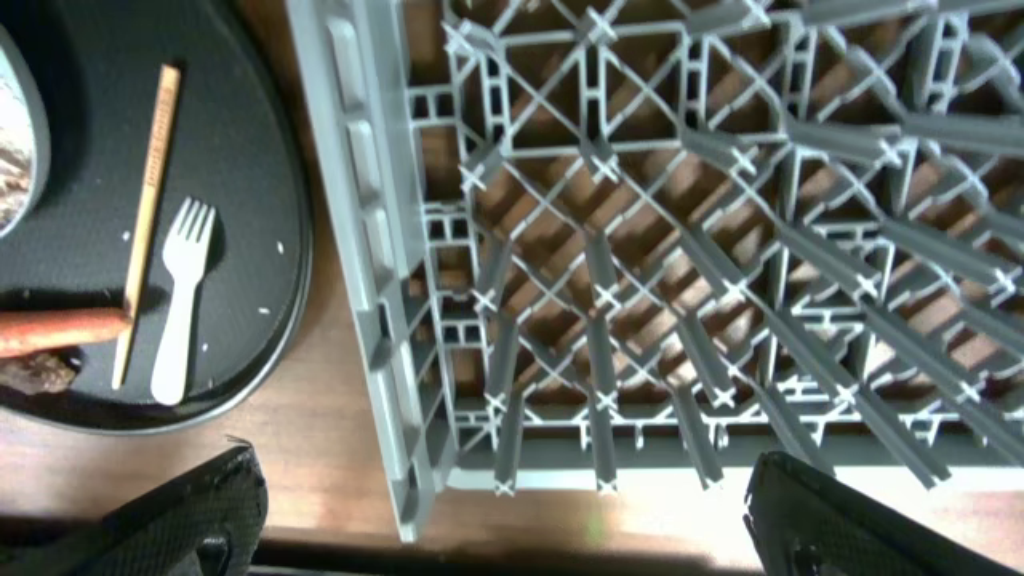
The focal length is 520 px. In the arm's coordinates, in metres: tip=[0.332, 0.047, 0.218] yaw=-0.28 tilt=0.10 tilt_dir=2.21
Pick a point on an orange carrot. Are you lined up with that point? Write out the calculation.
Orange carrot: pixel (34, 330)
Where the gripper would land: (539, 217)
Error right in the image ~ -0.333 m
Error up in the image ~ -0.085 m
Image right, in the arm's axes = (cos(yaw), sin(yaw)) = (cos(-0.28), sin(-0.28)) = (0.961, -0.276)
Image up, in the arm's axes = (-sin(yaw), cos(yaw)) = (0.276, 0.961)
Move = error right * image right + error up * image up = -0.333 * (0.961, -0.276) + (-0.085) * (0.276, 0.961) = (-0.343, 0.010) m
Target = tip + move = (0.332, 0.047) + (-0.343, 0.010) = (-0.011, 0.057) m
Distance to move = sqrt((-0.343)**2 + 0.010**2) = 0.343 m
Lined up (within 0.02 m)? 0.343 >= 0.02, so no
